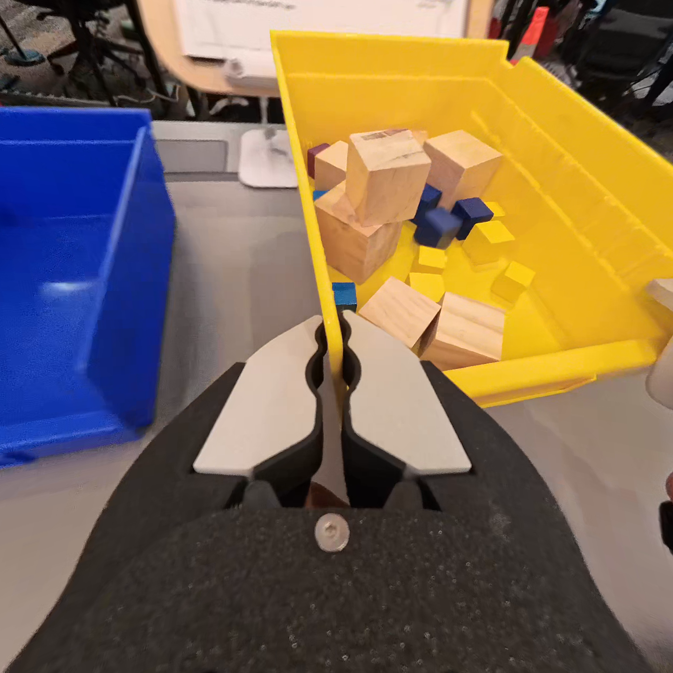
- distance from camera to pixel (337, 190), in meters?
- 0.206 meters
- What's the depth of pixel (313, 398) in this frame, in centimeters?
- 8.1 centimeters
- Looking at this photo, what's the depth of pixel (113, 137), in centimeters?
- 27.5 centimeters
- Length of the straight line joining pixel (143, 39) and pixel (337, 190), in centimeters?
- 255.2 centimeters
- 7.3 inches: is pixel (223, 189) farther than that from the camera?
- Yes
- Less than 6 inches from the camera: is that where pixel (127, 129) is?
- No
